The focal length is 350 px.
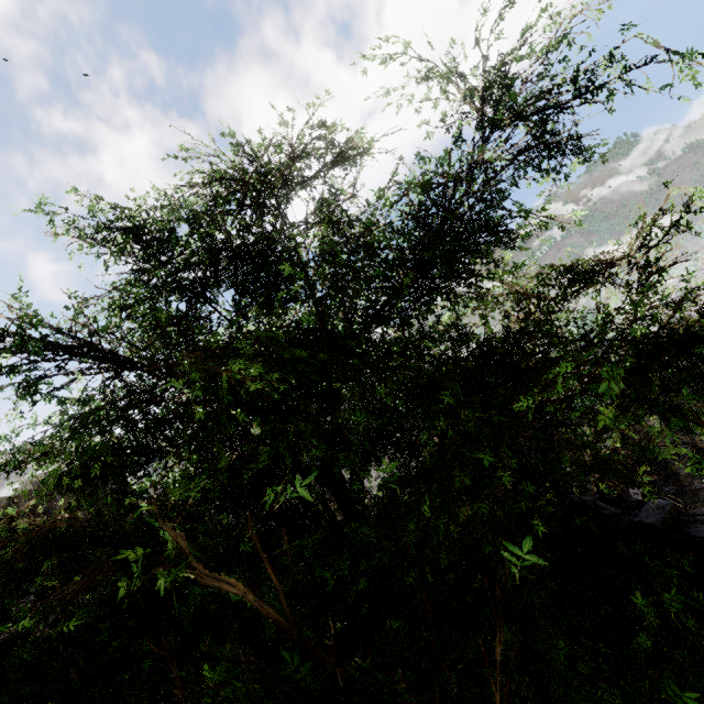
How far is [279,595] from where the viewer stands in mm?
1331

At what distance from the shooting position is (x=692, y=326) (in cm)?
250

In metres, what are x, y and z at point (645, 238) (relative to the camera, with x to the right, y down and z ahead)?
(3.96, -1.54, 4.76)

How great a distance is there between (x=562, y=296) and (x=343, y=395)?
4.35m

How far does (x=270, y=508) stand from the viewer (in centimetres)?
603

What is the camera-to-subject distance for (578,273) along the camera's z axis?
582 cm

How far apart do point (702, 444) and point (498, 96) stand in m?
19.0

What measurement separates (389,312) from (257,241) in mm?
2000

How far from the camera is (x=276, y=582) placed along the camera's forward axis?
1349mm

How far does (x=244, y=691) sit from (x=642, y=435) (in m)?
22.5

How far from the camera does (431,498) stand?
354cm

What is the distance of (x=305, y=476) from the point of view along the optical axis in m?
7.32

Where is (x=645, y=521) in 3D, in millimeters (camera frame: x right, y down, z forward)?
(4359, 2527, 5234)

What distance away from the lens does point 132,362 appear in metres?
2.89

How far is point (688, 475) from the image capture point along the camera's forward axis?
501 inches

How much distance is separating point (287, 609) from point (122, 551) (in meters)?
0.83

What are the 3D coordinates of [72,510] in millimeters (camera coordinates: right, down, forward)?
(-4961, 2817, 6238)
